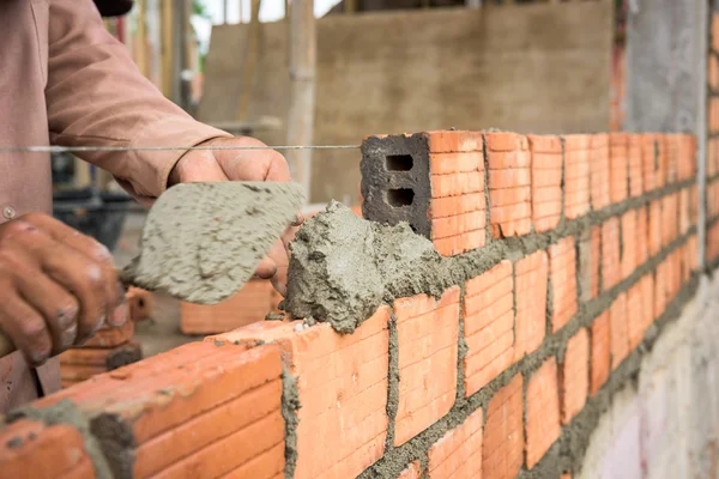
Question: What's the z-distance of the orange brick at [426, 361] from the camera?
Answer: Around 824 mm.

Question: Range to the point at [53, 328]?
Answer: Close to 616 mm.

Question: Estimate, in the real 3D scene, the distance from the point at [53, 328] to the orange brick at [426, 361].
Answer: approx 288 mm

